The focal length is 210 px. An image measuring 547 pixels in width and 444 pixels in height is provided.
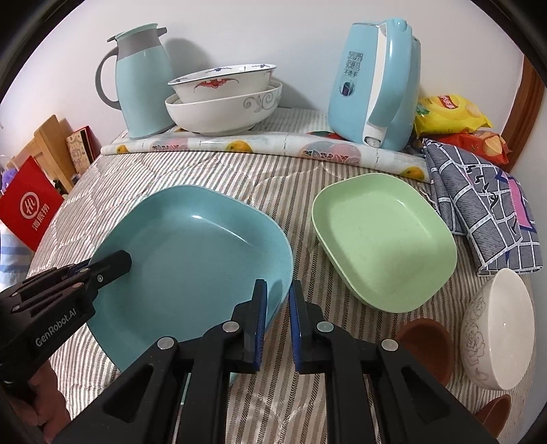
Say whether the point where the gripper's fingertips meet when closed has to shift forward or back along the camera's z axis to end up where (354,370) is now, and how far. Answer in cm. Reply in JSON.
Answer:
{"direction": "back", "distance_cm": 7.6}

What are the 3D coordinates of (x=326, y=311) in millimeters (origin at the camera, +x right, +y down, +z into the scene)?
(40, 65, 162)

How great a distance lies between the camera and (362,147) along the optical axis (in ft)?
0.80

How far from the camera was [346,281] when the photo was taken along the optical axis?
153mm

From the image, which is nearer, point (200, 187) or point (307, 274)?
point (200, 187)

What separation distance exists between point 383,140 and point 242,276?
26.2 centimetres

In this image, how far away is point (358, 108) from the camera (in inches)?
9.37

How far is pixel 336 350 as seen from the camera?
0.06 meters

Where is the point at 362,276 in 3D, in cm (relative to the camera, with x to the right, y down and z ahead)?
(7.7, 4.0, 17.9)

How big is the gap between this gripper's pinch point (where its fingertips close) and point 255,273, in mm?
25

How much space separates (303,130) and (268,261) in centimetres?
26.5

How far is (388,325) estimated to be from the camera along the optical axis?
151 millimetres

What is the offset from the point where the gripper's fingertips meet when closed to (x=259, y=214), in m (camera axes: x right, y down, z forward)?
(-0.014, -0.049, 0.019)

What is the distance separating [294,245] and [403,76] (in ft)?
0.71

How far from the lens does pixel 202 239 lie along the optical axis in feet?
0.53

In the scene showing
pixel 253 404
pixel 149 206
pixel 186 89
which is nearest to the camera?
pixel 253 404

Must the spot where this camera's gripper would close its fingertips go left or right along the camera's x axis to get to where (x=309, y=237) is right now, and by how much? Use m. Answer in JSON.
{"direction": "right", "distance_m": 0.030}

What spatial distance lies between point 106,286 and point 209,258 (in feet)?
0.31

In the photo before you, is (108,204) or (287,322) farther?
(108,204)

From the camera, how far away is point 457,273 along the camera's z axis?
172mm

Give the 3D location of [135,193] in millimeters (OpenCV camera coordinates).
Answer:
(-201, -55, 246)

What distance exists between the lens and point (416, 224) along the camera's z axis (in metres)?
0.20

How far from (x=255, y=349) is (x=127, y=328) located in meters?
0.12

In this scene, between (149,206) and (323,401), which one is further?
(149,206)

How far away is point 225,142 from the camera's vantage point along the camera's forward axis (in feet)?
0.88

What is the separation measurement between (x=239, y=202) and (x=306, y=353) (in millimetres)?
115

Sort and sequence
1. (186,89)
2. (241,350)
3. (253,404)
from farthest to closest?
1. (186,89)
2. (253,404)
3. (241,350)
